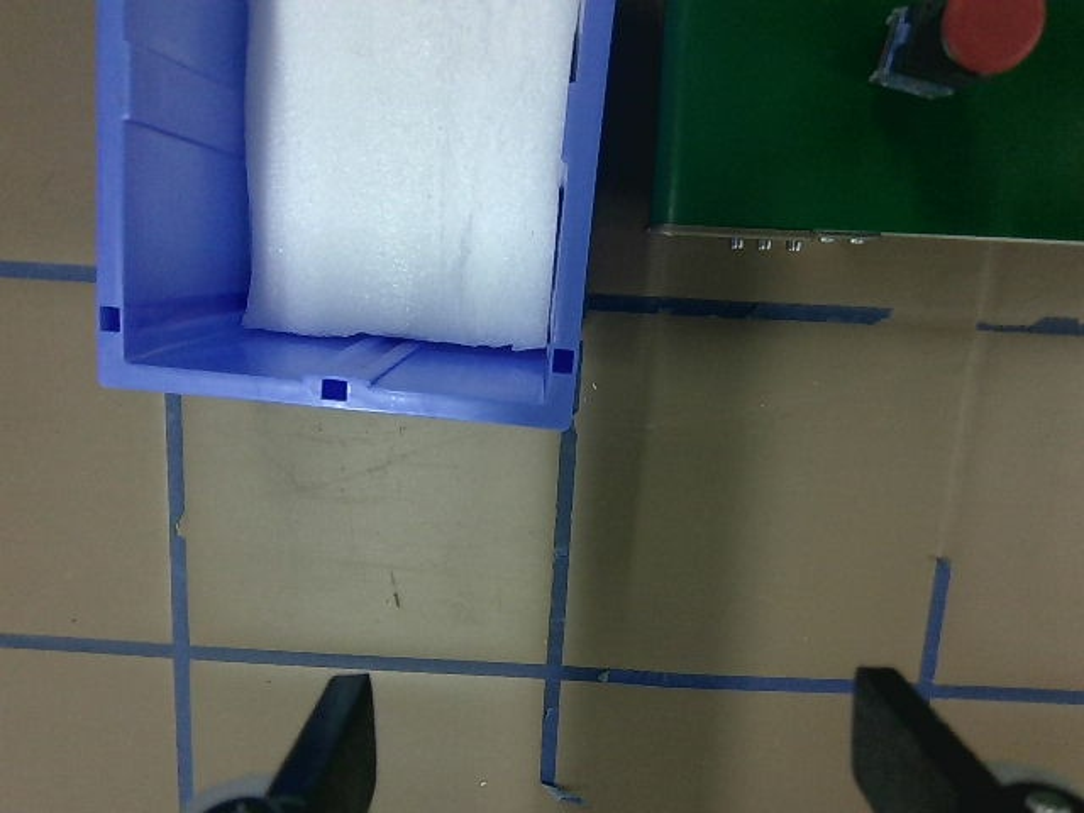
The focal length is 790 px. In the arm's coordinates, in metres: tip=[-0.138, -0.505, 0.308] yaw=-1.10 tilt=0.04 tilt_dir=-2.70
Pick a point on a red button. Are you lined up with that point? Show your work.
Red button: at (988, 34)
Going straight down, the gripper lands at: (571, 425)
Error right in the image: about 0.160 m
Error up in the image: about 0.175 m
Image right, in the arm's axes = (cos(yaw), sin(yaw)) = (cos(-1.10), sin(-1.10)) = (0.454, -0.891)
Image up, in the arm's axes = (-sin(yaw), cos(yaw)) = (0.891, 0.454)
Move = error right * image right + error up * image up = 0.160 * (0.454, -0.891) + 0.175 * (0.891, 0.454) = (0.229, -0.063) m
Target = tip + move = (-0.138, -0.505) + (0.229, -0.063) = (0.091, -0.568) m
Distance to move = sqrt(0.229^2 + (-0.063)^2) = 0.238 m
Lined up (within 0.02 m)? 0.238 >= 0.02, so no
